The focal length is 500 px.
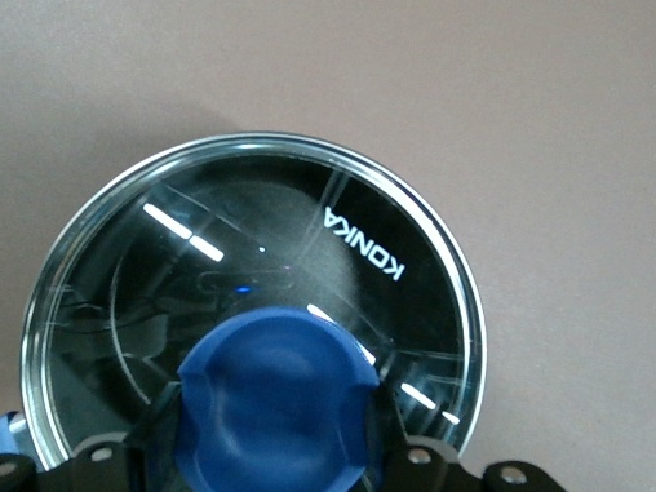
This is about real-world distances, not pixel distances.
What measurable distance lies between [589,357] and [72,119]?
0.318 metres

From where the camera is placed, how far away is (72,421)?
0.590ft

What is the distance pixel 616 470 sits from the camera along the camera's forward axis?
1.031 ft

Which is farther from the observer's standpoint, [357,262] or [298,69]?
[298,69]

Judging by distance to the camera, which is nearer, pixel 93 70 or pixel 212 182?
pixel 212 182

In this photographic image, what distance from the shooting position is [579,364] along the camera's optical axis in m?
0.304

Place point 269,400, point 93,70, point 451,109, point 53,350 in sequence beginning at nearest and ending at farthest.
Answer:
point 269,400 → point 53,350 → point 93,70 → point 451,109

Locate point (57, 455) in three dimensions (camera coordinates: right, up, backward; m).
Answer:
(-0.097, -0.075, -0.175)

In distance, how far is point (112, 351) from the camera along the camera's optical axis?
0.187 meters

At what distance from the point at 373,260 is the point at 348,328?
0.095ft

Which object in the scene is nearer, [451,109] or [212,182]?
[212,182]

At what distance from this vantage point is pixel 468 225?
0.934 ft

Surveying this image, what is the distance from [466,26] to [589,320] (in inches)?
7.29

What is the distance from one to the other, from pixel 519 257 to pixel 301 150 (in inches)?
6.64

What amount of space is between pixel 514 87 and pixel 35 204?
26.4cm

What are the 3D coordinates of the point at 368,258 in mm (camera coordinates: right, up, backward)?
(15, -5, -190)

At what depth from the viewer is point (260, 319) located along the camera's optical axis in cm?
14.8

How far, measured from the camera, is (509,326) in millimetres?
294

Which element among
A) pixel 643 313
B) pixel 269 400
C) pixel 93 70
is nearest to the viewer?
pixel 269 400

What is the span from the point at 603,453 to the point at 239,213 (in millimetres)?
274

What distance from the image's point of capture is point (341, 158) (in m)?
0.180

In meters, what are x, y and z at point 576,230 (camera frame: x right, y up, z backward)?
(0.145, 0.009, -0.296)

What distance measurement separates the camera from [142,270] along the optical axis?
185 millimetres
